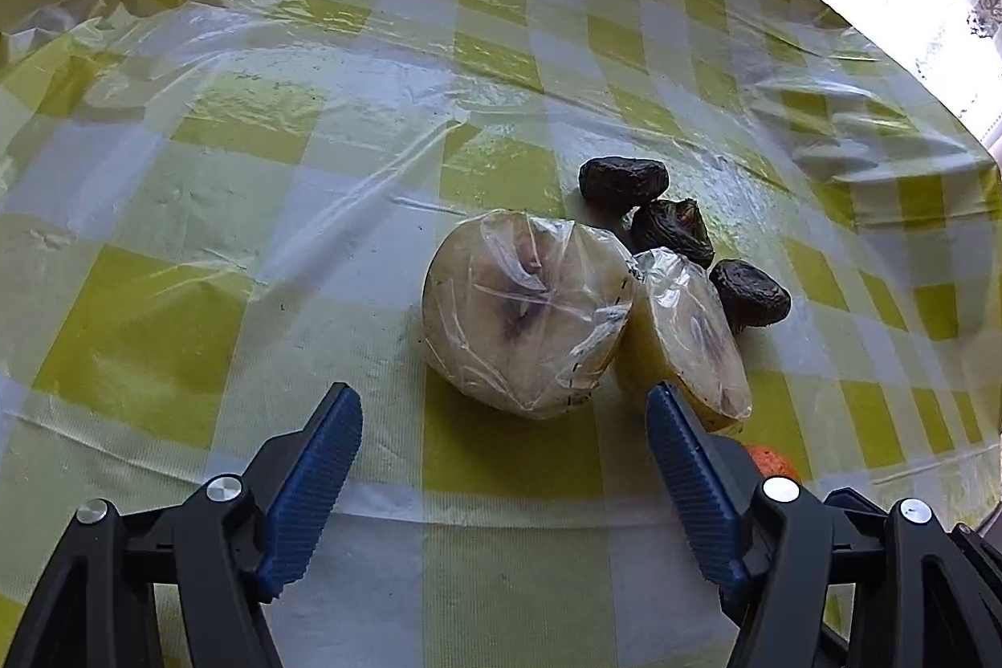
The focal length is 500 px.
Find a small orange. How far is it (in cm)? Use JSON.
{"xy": [773, 463], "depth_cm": 13.4}
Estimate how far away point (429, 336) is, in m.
0.140
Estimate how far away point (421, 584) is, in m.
0.106
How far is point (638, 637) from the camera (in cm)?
11.3
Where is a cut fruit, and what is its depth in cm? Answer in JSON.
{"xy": [527, 300], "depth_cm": 14.1}
